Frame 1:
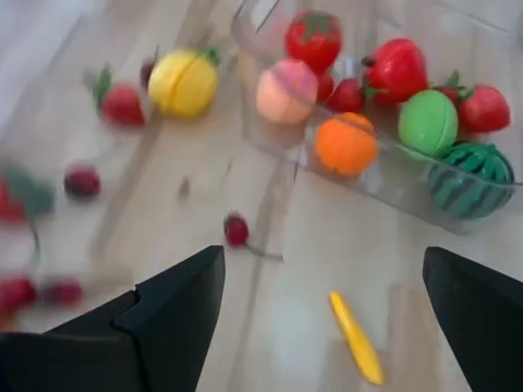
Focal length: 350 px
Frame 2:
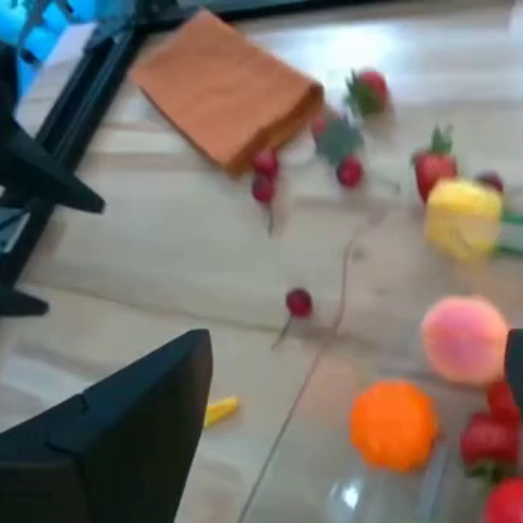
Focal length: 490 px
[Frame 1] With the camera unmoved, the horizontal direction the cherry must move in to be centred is right.
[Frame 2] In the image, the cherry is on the right.
